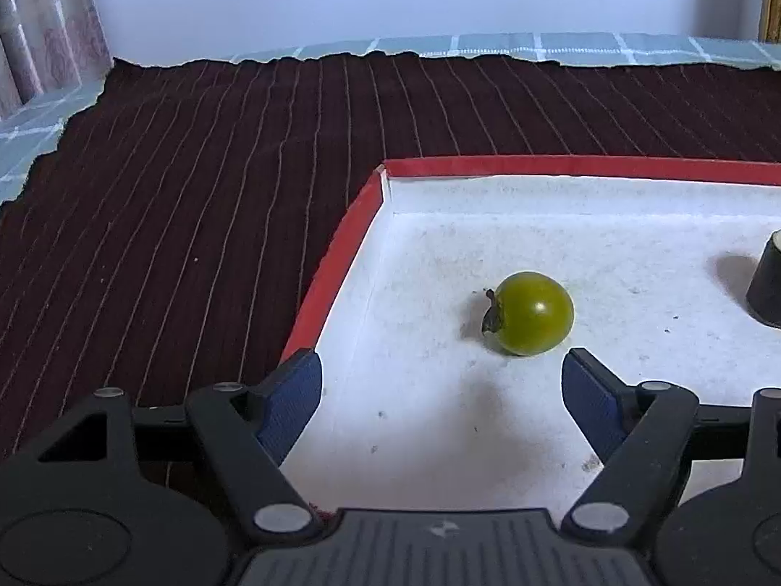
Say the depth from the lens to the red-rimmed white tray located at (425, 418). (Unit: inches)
Roughly 7.9 in
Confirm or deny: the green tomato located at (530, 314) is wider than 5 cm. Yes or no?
No
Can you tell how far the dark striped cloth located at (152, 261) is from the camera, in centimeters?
Roughly 29.1 cm
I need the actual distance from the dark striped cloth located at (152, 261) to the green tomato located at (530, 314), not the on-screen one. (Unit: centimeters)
Roughly 22.5 cm
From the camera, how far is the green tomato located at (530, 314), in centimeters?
Roughly 20.6 cm
